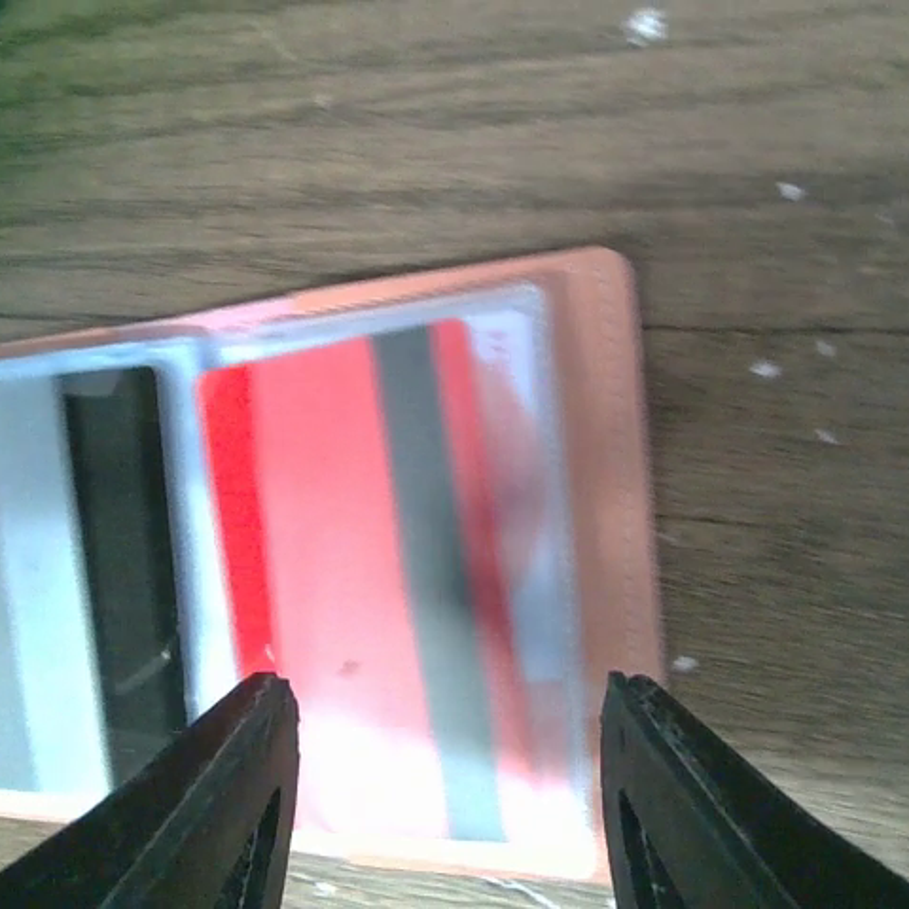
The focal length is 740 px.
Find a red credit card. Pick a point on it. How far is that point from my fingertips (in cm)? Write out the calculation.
Where the fingertips would meet: pixel (449, 721), depth ~ 9.5 cm
Red credit card: pixel (351, 474), depth ~ 12.6 cm
Ahead = object depth - fingertip depth = 12.6 - 9.5 = 3.1 cm
Right of the fingertips ~ -1.6 cm
Down from the fingertips ~ -3.1 cm
Distance = sqrt(ahead**2 + right**2 + down**2) = sqrt(3.1**2 + (-1.6)**2 + (-3.1)**2) = 4.7 cm
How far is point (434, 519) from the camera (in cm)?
12.2
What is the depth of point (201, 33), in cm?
14.2
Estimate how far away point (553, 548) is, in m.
0.116
